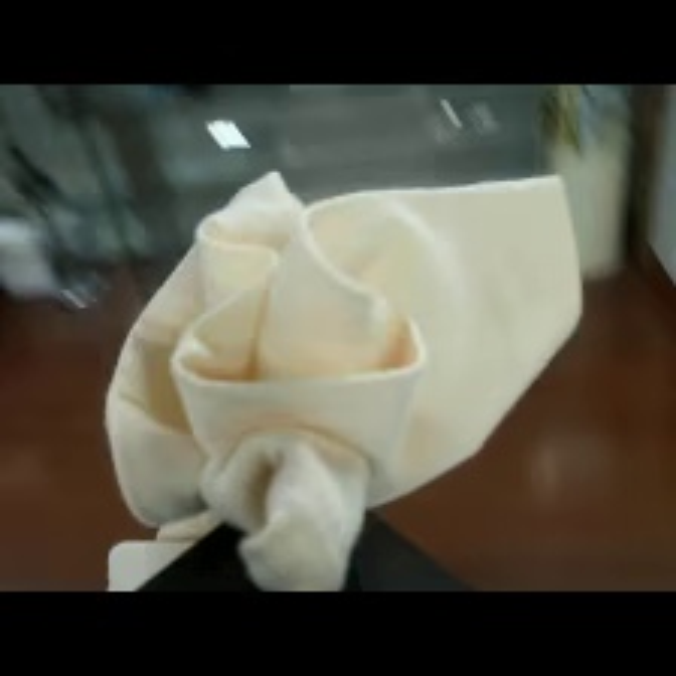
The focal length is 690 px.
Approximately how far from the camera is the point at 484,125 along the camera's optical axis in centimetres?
278.8

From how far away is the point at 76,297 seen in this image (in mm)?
2699

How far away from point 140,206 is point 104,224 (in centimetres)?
21.9

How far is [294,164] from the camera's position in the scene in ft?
9.926

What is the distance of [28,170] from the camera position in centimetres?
279.8

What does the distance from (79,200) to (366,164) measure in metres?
1.217

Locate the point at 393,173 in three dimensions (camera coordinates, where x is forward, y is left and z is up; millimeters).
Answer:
(2951, -428, 863)

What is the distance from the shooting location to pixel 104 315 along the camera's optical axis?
257.8 centimetres

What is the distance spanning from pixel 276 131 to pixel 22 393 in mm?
1565

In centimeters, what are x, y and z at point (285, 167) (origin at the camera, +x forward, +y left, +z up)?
(303.7, 3.7, 91.5)

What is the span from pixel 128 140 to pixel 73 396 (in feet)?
3.579

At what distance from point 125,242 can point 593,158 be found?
182.1 centimetres

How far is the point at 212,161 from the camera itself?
2997mm

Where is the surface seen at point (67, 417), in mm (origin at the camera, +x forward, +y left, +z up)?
(2129, 694, -131)

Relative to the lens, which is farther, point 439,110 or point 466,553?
point 439,110

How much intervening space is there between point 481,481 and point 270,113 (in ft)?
6.412

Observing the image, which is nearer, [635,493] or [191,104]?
[635,493]

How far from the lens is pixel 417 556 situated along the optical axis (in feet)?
0.486

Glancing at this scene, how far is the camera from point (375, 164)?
9.703 feet

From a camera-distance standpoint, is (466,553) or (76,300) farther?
(76,300)

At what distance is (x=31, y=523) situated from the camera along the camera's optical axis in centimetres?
180.1
